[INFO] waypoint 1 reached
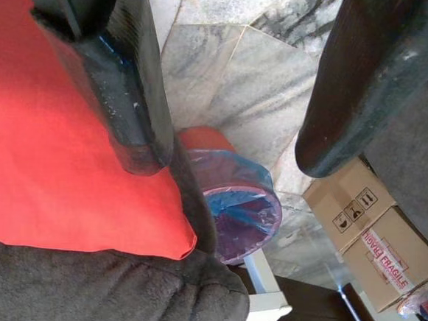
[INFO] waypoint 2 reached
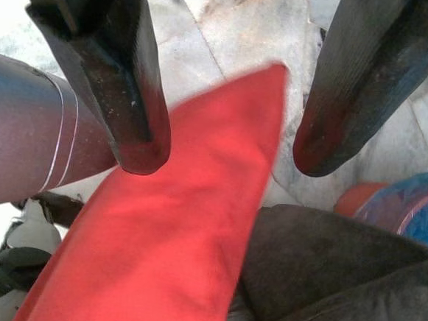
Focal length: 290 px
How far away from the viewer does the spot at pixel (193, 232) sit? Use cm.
14.9 centimetres

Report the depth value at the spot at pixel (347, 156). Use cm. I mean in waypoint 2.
8.2 centimetres

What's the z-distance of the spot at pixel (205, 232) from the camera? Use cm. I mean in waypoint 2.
15.1 centimetres

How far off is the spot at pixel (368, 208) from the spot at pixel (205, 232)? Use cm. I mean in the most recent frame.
56.8 centimetres

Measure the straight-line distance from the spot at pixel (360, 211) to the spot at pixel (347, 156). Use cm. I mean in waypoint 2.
61.9 centimetres

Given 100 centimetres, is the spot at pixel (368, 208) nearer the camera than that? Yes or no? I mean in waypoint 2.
Yes

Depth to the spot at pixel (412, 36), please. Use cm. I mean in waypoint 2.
5.1 centimetres

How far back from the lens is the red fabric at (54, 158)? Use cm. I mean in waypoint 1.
13.7 centimetres

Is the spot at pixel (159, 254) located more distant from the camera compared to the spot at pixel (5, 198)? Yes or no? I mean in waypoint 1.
Yes

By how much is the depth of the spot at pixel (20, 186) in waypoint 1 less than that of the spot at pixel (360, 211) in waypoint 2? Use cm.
48.9 centimetres

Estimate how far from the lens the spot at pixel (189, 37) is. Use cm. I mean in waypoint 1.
59.9 centimetres

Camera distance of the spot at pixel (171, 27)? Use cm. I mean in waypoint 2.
66.4 centimetres

